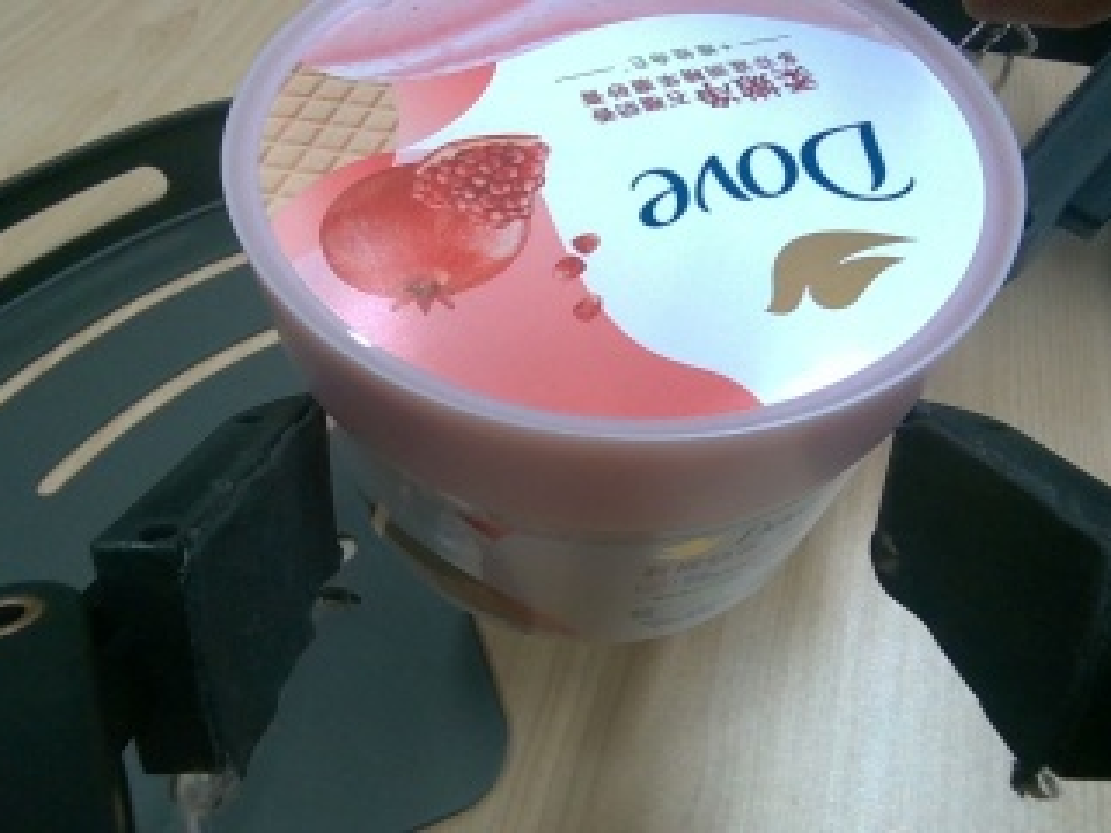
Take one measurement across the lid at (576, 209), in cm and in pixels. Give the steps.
Real span ≈ 7.9 cm
Edges: (234, 209), (1018, 209)
Apparent span = 1018 - 234 = 784 px
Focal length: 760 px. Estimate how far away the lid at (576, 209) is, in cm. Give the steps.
Depth = focal length · real span / apparent span = 760 · 7.9 / 784 = 7.7 cm
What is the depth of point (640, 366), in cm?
6.6
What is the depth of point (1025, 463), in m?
0.076
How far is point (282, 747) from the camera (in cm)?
17.1
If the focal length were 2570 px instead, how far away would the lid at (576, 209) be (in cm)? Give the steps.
Depth = focal length · real span / apparent span = 2570 · 7.9 / 784 = 25.9 cm
